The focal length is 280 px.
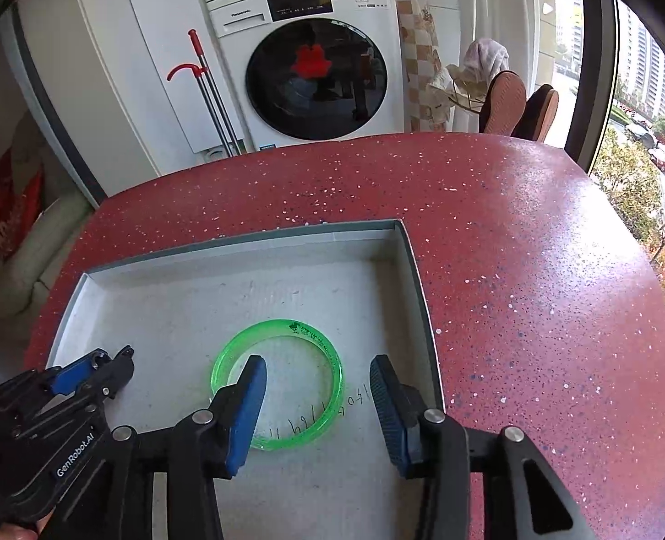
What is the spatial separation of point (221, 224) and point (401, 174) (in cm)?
18.4

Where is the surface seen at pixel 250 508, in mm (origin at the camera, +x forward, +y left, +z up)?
(104, 42, -126)

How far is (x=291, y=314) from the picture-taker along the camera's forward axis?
177mm

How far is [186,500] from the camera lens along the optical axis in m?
0.040

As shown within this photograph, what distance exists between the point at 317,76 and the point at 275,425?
40.31 inches

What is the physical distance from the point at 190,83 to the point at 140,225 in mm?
862

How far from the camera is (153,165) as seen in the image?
73.5cm

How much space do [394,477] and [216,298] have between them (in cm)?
16.5

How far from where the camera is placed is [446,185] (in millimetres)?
250

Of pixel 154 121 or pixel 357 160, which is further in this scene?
pixel 154 121

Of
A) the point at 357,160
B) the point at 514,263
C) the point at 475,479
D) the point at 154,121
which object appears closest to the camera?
the point at 475,479

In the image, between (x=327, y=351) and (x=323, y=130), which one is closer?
(x=327, y=351)

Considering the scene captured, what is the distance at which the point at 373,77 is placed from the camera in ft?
2.720

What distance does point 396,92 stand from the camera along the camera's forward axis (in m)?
0.898

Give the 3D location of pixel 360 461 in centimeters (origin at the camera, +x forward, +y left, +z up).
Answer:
(11.8, -1.5, -9.6)

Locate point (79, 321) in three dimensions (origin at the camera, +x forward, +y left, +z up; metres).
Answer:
(0.182, 0.237, -0.043)

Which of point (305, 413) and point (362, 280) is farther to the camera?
point (362, 280)

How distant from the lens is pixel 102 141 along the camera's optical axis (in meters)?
0.607

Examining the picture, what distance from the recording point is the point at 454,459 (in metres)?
0.055

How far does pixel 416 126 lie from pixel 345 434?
1213mm

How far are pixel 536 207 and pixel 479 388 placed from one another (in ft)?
0.641

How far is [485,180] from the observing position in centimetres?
25.0

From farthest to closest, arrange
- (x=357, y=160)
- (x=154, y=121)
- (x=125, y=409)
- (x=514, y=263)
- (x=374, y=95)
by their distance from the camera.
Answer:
(x=374, y=95) > (x=154, y=121) > (x=357, y=160) > (x=514, y=263) > (x=125, y=409)
